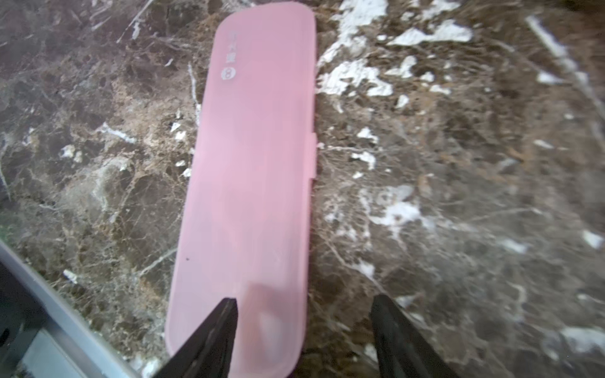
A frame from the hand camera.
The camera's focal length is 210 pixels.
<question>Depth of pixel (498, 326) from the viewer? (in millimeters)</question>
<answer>Around 100 mm.</answer>
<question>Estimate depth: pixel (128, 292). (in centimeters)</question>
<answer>Around 14.0 cm.</answer>
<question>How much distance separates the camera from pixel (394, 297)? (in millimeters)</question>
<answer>Around 110 mm.</answer>
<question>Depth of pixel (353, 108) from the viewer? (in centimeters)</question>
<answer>Around 14.0 cm.</answer>
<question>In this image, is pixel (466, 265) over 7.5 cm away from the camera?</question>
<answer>Yes.</answer>
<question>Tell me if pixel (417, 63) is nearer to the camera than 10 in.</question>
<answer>Yes.</answer>
